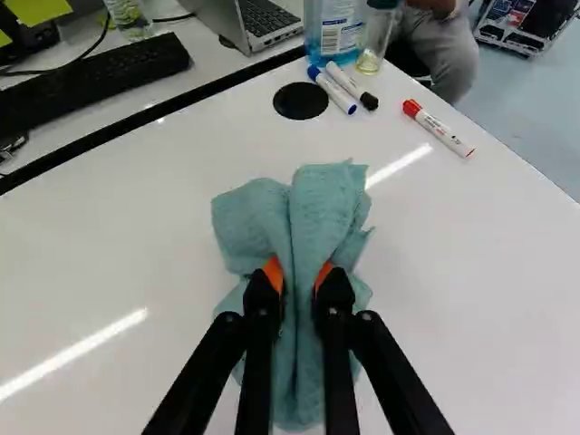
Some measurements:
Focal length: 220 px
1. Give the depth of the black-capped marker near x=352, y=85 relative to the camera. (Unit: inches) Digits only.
13.5
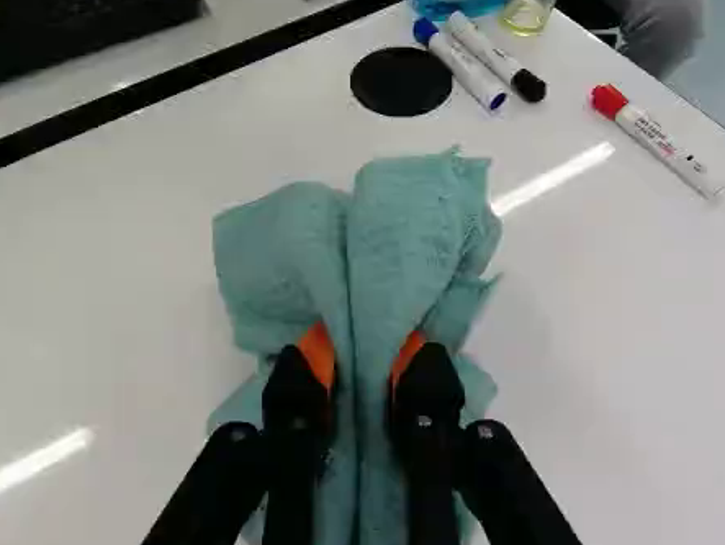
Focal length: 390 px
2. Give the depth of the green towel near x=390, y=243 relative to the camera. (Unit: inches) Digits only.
5.3
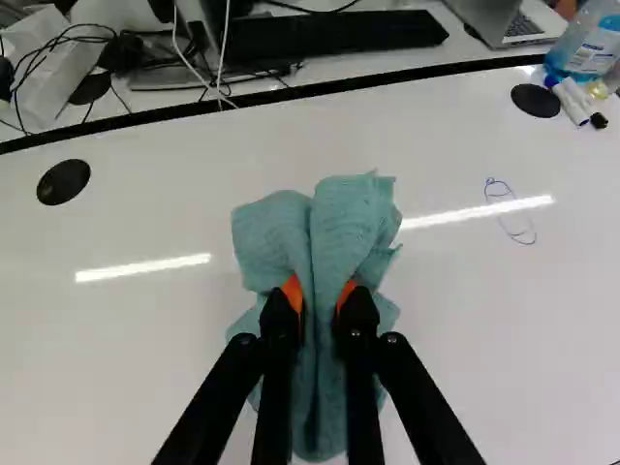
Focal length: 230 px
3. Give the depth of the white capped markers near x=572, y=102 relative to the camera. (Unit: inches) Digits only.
15.5
